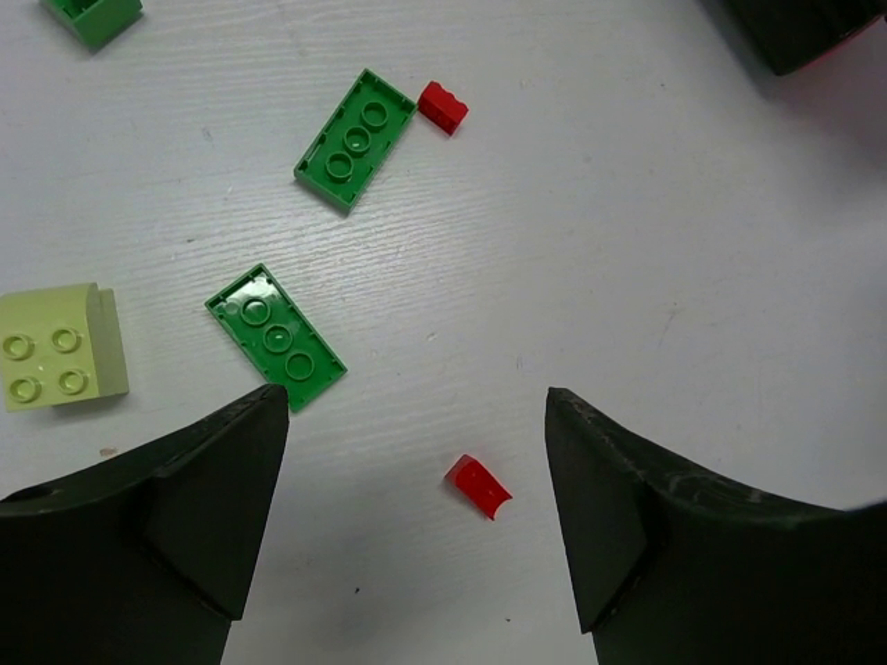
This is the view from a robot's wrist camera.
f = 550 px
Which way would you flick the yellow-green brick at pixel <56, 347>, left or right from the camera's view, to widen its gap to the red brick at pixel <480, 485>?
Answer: left
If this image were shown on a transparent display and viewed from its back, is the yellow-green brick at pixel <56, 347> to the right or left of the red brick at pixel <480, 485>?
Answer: right
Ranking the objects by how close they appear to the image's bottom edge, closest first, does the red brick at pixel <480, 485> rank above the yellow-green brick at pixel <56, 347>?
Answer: yes
